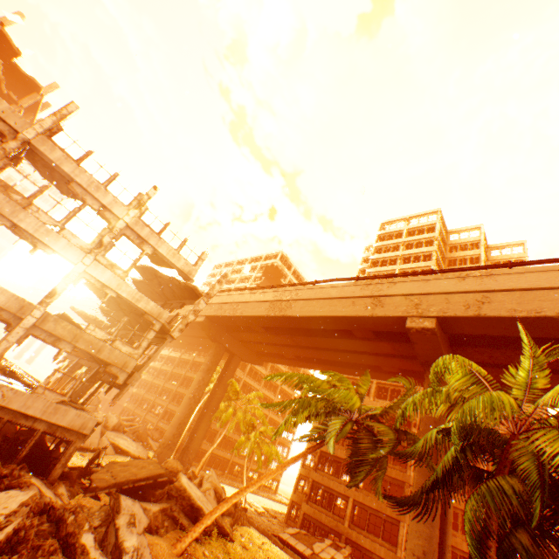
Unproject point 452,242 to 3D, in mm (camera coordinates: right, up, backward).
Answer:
(28776, 6192, -46625)

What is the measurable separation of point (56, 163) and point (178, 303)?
1077cm

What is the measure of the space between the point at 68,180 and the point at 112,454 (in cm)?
2279

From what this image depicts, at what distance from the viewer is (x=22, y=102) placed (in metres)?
33.6

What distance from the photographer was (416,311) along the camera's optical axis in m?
17.4

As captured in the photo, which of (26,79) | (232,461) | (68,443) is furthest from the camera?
(232,461)

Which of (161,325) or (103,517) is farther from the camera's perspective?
(161,325)

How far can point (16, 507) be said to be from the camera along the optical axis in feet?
26.9

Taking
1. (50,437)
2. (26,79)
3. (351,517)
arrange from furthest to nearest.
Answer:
(26,79), (351,517), (50,437)

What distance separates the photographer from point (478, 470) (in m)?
8.88

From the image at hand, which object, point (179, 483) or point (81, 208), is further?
point (179, 483)

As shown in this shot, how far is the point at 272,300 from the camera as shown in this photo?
26188 millimetres

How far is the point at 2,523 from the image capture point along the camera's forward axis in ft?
25.0

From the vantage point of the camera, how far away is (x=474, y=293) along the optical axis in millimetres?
15781

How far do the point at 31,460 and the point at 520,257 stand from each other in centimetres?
5920

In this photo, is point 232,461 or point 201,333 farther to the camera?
point 232,461

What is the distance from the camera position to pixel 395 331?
19562mm

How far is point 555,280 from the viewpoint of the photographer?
13.8 m

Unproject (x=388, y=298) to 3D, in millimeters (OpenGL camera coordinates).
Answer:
(7386, -1276, -18984)

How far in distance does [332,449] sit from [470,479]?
4586 millimetres

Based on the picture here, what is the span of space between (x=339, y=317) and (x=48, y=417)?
17.2m

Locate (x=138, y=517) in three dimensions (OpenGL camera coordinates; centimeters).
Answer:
(-565, -954, -1120)

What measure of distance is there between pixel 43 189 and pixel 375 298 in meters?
19.5
